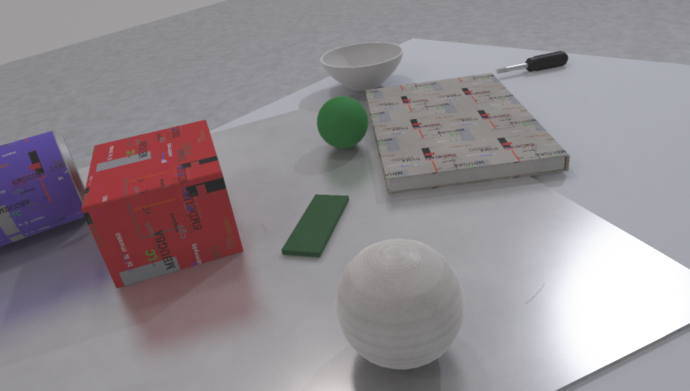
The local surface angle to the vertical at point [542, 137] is 90 deg.
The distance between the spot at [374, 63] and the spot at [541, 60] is 176 millimetres.
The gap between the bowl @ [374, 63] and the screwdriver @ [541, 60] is 98 millimetres.
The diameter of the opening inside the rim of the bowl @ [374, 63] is 85 millimetres.
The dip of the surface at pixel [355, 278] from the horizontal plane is 39 deg.
